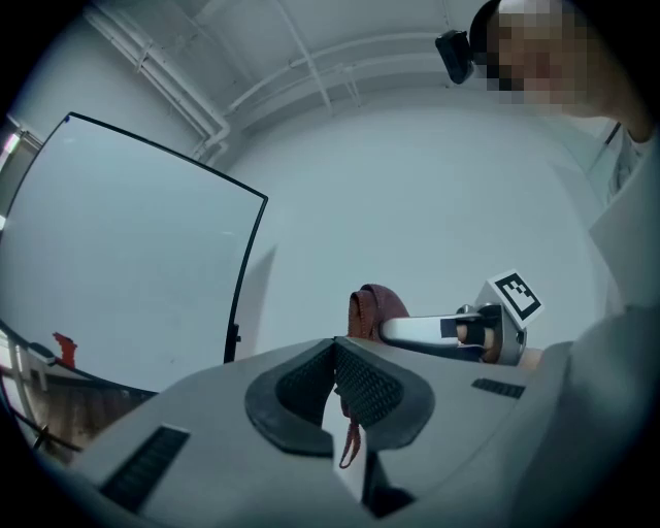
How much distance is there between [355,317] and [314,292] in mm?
553

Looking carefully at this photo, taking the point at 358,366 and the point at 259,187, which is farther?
the point at 259,187

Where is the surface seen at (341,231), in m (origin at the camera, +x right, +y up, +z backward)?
(0.046, 0.151, -0.746)

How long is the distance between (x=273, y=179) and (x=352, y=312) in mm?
1308

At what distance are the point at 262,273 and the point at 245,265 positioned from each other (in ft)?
0.82

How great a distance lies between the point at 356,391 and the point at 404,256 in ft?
1.99

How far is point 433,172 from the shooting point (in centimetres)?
66.6

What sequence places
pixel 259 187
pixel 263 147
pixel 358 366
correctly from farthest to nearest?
pixel 263 147
pixel 259 187
pixel 358 366

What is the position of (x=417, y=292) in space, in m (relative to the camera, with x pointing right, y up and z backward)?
(0.322, -0.114, -0.546)

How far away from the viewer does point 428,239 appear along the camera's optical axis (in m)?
0.59

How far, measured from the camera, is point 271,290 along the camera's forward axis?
78.8 cm

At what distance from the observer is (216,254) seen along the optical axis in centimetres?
52.6

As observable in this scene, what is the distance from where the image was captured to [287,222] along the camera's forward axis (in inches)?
35.62

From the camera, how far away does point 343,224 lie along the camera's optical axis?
2.481ft

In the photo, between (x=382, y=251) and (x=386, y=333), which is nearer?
(x=386, y=333)

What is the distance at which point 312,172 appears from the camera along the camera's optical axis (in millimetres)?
982

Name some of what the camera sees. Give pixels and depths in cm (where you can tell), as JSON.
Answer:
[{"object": "board", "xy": [124, 248]}, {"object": "cloth", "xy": [372, 308], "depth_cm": 16.3}]

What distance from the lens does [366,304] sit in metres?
0.16
